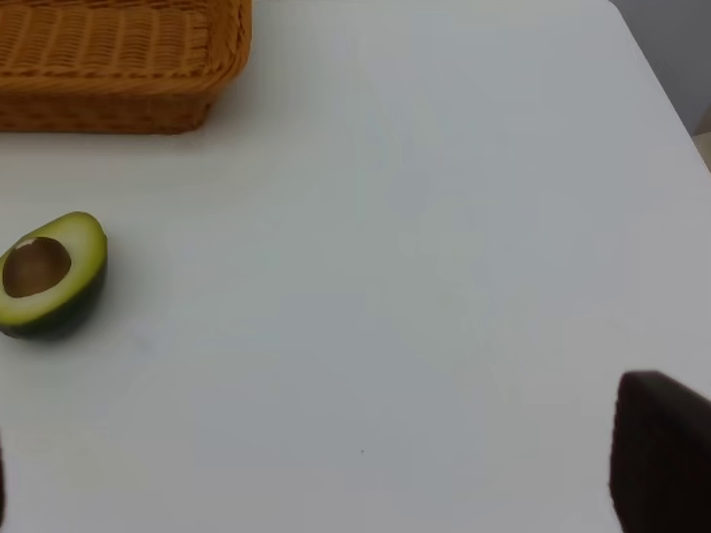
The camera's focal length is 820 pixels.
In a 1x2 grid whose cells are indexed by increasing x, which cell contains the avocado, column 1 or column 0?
column 0
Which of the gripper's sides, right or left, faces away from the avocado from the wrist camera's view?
right
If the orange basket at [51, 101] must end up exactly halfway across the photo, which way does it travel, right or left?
right
